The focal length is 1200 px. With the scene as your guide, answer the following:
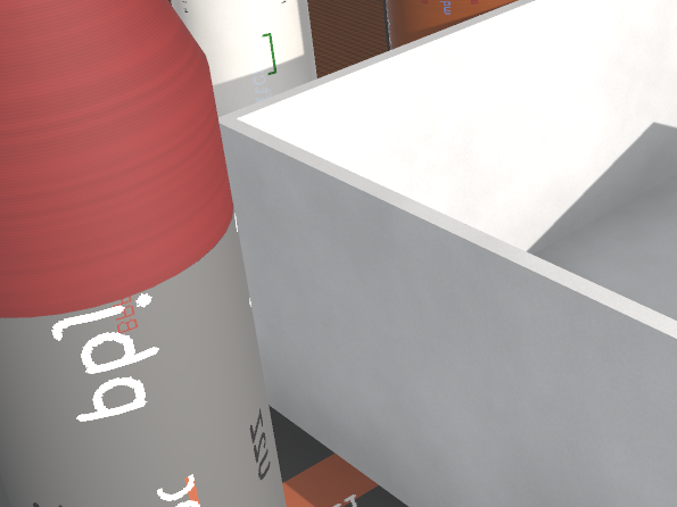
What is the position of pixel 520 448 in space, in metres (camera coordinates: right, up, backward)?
(0.052, -0.056, -0.343)

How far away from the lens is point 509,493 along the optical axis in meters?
0.357

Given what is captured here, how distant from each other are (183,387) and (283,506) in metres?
0.070

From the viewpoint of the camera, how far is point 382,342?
1.252ft

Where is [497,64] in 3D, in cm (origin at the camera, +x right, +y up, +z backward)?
(6.4, 7.7, -48.4)

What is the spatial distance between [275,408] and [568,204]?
0.563ft

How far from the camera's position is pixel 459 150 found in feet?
1.598

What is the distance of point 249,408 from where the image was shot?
30.0cm

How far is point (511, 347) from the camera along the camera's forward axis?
327mm

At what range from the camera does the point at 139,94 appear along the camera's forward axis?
247 mm

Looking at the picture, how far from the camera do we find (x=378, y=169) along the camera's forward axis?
0.462m

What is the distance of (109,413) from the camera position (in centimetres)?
27.0

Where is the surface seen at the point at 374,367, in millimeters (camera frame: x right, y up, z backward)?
(12, -37, -392)

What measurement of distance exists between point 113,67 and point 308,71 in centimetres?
36.3

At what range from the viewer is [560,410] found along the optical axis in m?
0.321
